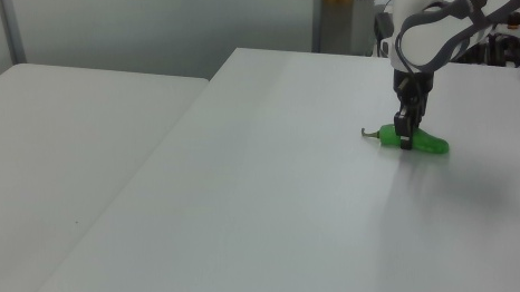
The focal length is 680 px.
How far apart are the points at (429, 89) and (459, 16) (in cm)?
26.1
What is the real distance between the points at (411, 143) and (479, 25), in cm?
37.2
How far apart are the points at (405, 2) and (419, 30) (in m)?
0.116
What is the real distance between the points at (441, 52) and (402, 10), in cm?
15.1
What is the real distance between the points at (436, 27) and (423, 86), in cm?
21.8
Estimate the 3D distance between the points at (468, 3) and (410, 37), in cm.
11.0
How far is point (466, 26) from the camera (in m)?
1.072
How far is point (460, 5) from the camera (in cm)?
106.5
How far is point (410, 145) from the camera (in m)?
1.409
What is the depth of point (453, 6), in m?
1.075
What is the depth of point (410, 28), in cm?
114.1
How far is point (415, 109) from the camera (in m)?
1.355
